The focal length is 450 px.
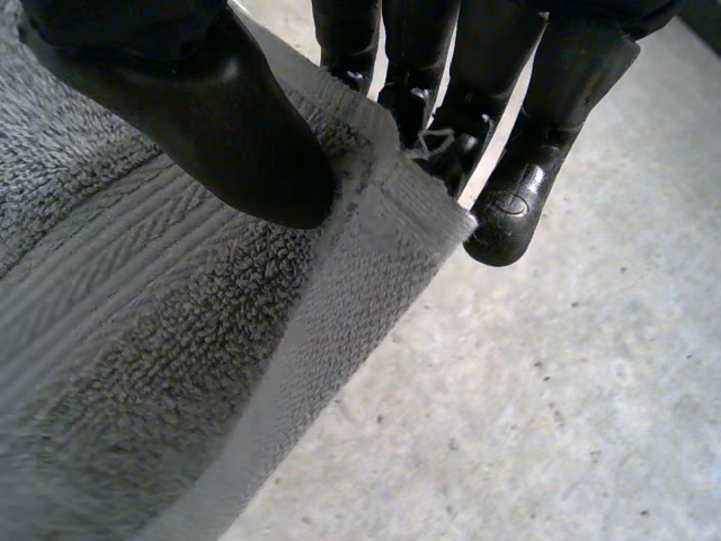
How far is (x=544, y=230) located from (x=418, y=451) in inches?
15.31

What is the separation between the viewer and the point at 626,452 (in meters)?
0.579

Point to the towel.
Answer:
[170,337]

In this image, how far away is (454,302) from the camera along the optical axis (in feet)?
1.961

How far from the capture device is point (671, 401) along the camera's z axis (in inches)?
24.65

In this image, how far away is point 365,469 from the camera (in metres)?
0.492

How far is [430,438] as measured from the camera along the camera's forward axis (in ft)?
1.713

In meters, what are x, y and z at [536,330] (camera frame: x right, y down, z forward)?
(0.250, 0.089, 0.614)

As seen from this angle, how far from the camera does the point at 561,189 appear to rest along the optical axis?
73.1 cm

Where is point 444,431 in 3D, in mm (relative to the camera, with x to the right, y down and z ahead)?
(105, 197, 530)

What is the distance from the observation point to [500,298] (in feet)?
2.030

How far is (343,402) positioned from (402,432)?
0.256 feet

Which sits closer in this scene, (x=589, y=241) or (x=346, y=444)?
(x=346, y=444)

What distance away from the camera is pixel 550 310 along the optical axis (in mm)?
632

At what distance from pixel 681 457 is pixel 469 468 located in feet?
1.042

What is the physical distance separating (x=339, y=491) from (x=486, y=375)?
23.0cm

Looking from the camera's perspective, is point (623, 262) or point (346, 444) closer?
point (346, 444)
